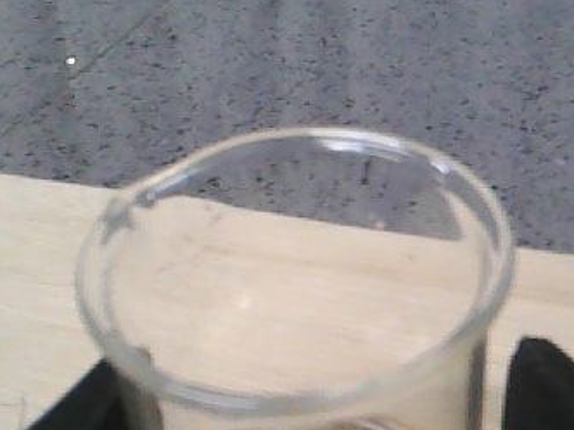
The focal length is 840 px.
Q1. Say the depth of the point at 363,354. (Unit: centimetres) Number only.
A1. 12.7

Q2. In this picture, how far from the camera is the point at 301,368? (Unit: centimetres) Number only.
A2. 12.5

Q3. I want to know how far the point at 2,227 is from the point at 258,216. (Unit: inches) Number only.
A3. 4.2

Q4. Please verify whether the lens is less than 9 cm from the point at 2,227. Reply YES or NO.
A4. NO

